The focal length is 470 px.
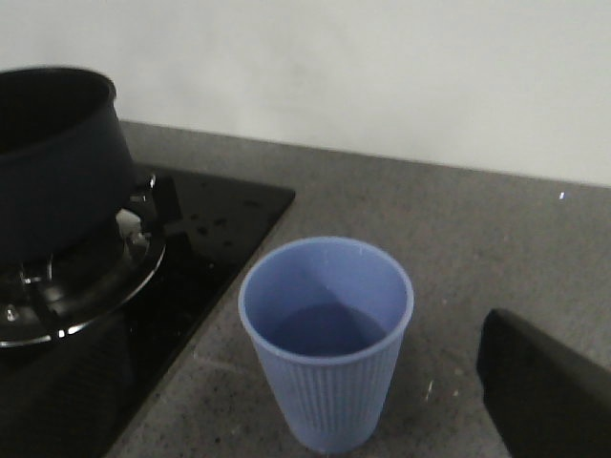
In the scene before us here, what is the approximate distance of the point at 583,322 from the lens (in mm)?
329

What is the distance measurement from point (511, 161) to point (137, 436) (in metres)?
0.411

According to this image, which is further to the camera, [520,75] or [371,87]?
[371,87]

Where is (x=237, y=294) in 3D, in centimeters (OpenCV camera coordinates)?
(-5.7, 5.9, 36.8)

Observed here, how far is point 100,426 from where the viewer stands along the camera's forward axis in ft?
0.325

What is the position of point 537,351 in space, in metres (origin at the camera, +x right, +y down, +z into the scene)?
(0.044, 0.026, 0.091)

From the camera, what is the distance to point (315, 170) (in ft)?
1.649

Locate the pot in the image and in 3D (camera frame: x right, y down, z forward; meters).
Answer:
[57,162], at (-0.154, -0.035, 0.289)

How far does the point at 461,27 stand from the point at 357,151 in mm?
166

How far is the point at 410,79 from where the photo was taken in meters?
0.463

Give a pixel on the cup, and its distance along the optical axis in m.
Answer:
(329, 402), 0.213 m

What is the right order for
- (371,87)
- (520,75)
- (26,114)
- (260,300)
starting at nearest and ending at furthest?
(260,300), (26,114), (520,75), (371,87)

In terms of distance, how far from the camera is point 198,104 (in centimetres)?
57.2

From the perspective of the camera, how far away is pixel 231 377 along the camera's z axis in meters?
0.307

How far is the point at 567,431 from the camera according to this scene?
82 mm

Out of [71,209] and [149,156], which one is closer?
[71,209]

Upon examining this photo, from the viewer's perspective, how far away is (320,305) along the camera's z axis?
0.886 feet

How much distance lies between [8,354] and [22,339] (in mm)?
14

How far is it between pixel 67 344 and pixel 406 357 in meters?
0.254
